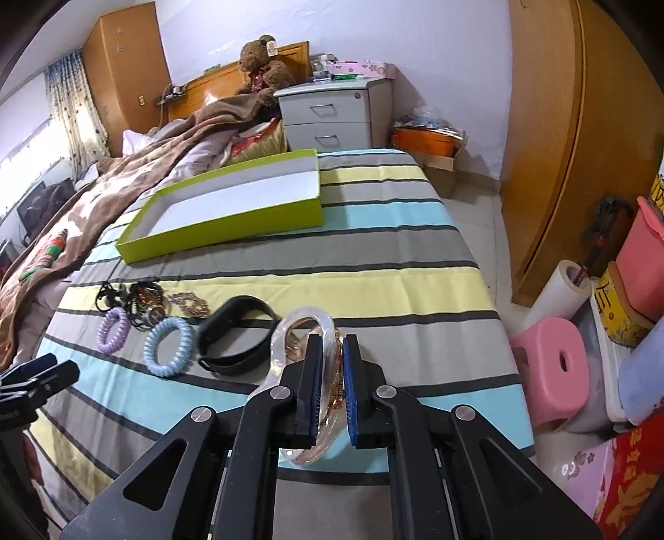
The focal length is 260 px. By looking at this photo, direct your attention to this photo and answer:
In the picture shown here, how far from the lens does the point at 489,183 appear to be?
116.8 centimetres

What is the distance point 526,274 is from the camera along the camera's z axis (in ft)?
2.027

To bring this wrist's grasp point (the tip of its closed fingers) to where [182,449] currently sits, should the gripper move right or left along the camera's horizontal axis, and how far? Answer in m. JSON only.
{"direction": "left", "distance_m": 0.043}

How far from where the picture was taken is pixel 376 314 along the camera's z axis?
0.179m

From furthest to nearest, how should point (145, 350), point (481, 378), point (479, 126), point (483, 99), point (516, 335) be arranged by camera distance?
point (479, 126) → point (483, 99) → point (516, 335) → point (145, 350) → point (481, 378)

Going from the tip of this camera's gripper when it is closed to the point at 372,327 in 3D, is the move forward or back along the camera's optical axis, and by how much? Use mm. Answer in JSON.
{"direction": "forward", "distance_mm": 43}

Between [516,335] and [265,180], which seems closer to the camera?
[265,180]

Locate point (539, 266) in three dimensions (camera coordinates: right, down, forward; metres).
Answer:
(0.615, -0.038, 0.563)

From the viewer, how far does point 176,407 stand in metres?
0.143

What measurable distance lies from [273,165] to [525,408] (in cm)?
40.2

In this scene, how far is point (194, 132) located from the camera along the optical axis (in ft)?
2.937

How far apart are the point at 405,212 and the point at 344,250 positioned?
86mm

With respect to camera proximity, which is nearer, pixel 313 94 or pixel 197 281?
pixel 197 281

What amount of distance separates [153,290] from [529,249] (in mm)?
852

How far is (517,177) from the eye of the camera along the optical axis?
74.7cm

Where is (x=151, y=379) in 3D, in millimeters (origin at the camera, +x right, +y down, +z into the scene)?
(-146, 82, 158)

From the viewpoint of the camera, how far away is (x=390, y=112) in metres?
1.066

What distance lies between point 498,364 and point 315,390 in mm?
130

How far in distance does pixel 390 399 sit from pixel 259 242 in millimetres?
216

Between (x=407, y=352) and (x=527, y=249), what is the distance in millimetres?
704

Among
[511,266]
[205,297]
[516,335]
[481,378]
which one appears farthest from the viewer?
[511,266]

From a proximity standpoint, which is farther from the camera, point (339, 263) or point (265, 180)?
point (265, 180)

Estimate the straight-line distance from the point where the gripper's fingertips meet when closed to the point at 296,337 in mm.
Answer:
30

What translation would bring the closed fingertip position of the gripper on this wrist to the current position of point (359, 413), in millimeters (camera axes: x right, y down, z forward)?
(8, 5, -59)

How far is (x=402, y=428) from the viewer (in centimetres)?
6.1

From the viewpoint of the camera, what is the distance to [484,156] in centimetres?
108.3

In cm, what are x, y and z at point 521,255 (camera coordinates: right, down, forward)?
(61.0, -7.6, 64.6)
